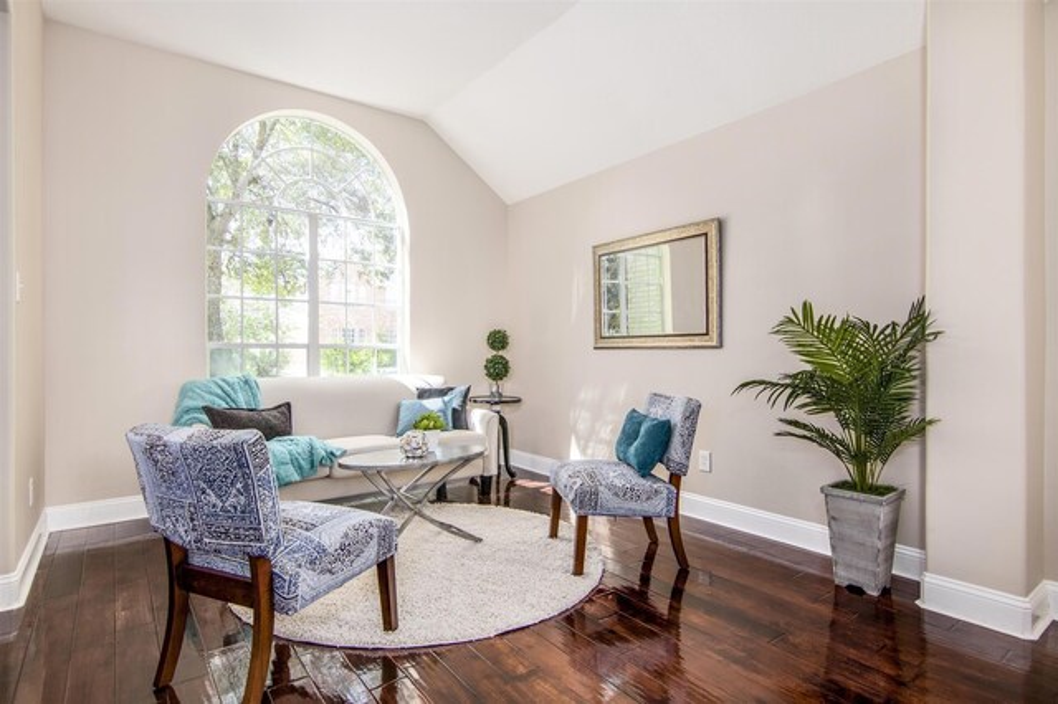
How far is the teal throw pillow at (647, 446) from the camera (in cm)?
293.2
